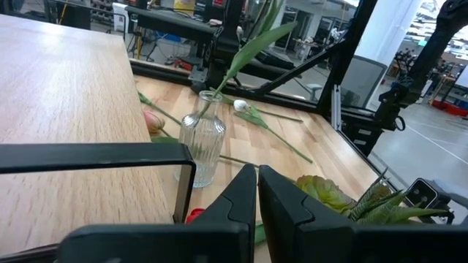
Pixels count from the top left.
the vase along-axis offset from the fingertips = 21 centimetres
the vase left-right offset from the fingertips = 6 centimetres left
